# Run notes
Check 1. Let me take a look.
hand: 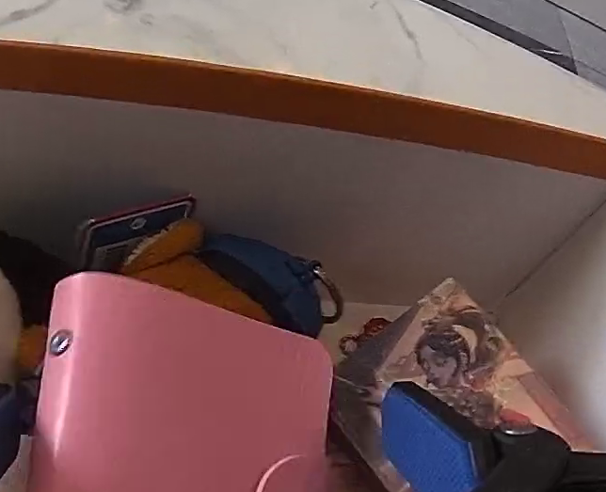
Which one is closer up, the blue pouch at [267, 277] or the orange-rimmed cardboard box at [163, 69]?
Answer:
orange-rimmed cardboard box
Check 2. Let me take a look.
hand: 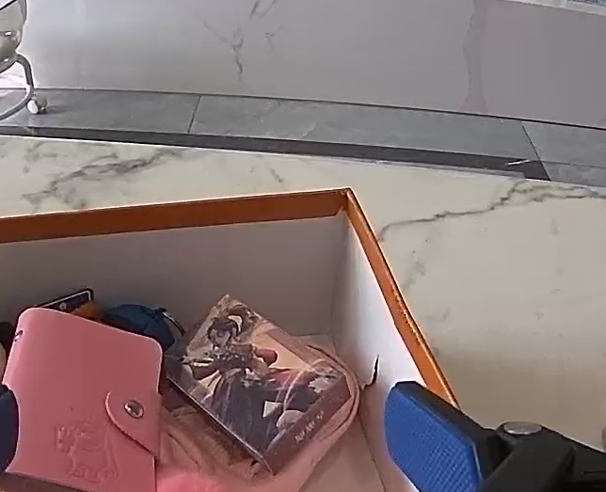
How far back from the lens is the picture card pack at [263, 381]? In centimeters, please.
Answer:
33.6
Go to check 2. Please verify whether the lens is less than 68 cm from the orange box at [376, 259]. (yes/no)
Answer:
Yes.
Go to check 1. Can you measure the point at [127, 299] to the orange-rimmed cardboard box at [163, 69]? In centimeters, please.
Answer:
5.9
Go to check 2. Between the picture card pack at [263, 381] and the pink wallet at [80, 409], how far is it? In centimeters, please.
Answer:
8.9
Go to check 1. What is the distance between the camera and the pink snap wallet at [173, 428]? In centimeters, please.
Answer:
14.8
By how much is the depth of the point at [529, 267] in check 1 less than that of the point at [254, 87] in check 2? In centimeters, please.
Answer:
135.7
